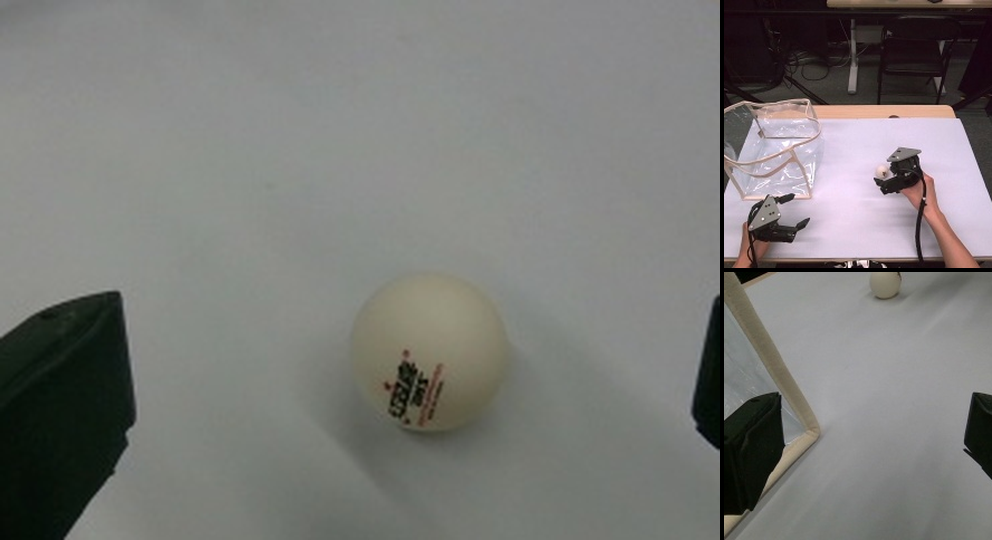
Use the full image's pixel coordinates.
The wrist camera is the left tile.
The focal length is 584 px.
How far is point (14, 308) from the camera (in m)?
0.163
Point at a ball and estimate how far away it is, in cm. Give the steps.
Position in the image: (429, 351)
Endpoints: (373, 295), (487, 409)
Apparent size = sqrt((487 - 373)^2 + (409 - 295)^2) = 161 px
True size: about 3.8 cm
Distance from the camera = focal length * true size / apparent size = 584 * 3.8 / 161 = 13.8 cm
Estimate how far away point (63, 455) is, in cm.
6.9
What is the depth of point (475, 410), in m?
0.137
